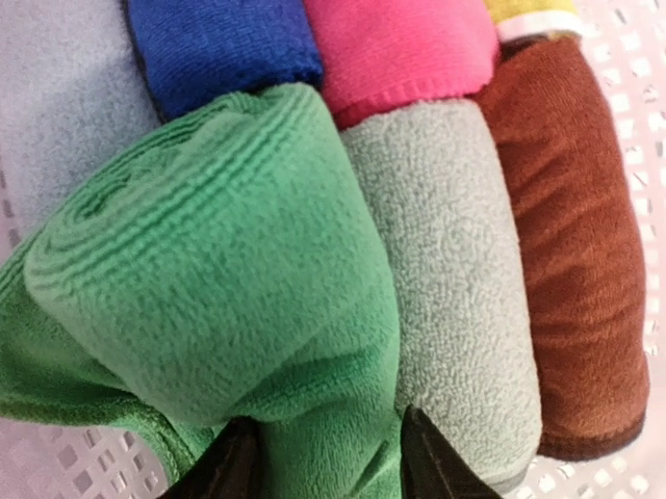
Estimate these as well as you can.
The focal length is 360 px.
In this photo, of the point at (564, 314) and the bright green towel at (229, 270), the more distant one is the point at (564, 314).
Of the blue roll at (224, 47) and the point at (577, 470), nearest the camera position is the blue roll at (224, 47).
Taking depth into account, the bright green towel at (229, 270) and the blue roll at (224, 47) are 5.3 centimeters apart.
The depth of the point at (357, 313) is 7.1 centimeters.
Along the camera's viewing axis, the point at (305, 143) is 6.4 centimeters out.
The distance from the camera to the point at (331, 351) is 7.1 centimeters.
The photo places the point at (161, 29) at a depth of 7.2 centimeters.
